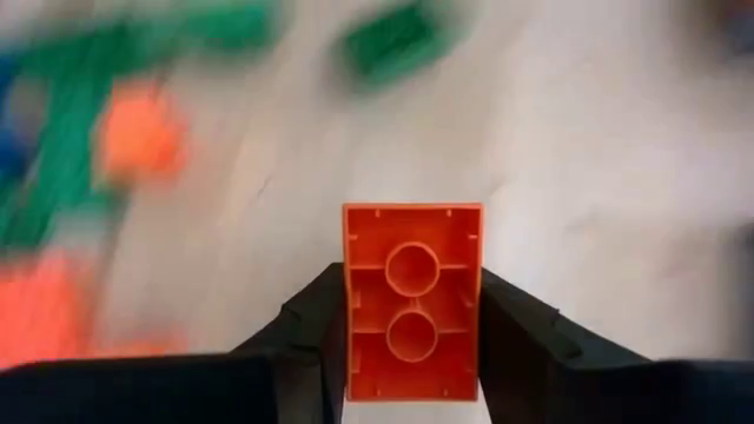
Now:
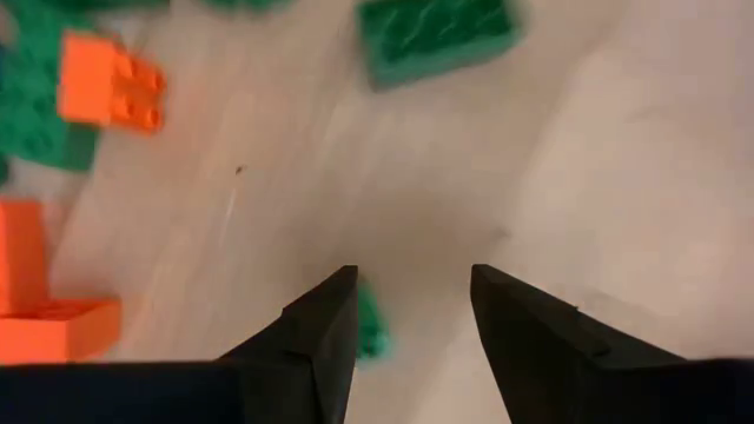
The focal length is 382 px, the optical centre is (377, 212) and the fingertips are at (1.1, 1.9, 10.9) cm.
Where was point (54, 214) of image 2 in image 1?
[97, 267]
